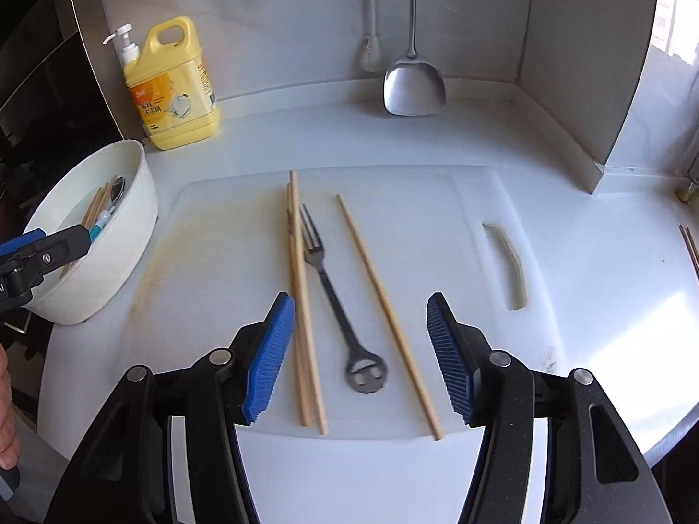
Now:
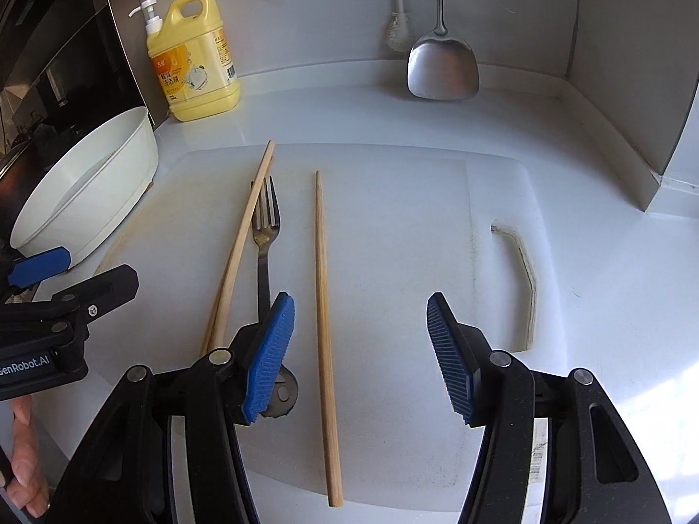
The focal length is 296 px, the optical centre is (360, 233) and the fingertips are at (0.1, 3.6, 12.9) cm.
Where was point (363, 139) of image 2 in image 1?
[359, 160]
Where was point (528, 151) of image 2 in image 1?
[496, 156]
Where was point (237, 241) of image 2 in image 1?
[297, 265]
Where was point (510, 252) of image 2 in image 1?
[497, 241]
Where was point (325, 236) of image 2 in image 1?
[366, 250]
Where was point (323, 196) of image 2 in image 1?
[351, 217]
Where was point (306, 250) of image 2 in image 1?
[354, 264]
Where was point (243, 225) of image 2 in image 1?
[299, 249]
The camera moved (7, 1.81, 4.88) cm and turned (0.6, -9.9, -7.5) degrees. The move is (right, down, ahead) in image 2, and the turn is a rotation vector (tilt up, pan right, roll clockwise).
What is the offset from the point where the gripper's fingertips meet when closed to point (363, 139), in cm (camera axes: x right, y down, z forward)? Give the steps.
Same point in image 1: (359, 160)
Lens distortion: small
Without the rotation = (359, 160) rotated by (-0.6, 9.9, 7.5) degrees = (420, 166)
Parallax in x = 420 - 363 = 57 px
Pixels from centre = 420 - 360 = 60 px
Depth = (focal length · move right - pixels from centre · move ahead) / parallax = (296 · 7 - 60 · 4.88) / 57 = (2072 - 292.8) / 57 = 1779.2 / 57 = 31.2 cm
Right of the camera ≈ 0.3 cm
Down from the camera ≈ -10.3 cm
From the fingertips = (right, down, depth) - fingertips = (0.3, -10.3, 31.2) - (0.1, 3.6, 12.9) = (0.2, -13.9, 18.3) cm
Would closing now pinch that exact spot? no
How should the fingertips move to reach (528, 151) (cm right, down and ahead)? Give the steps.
Same point in image 1: (496, 156)
Lens distortion: too large to triangulate
Estimated depth ≈ 27.0 cm
Right of the camera ≈ 17.9 cm
Down from the camera ≈ -8.7 cm
From the fingertips = (right, down, depth) - fingertips = (17.9, -8.7, 27.0) - (0.1, 3.6, 12.9) = (17.8, -12.3, 14.1) cm
Would closing now pinch that exact spot? no
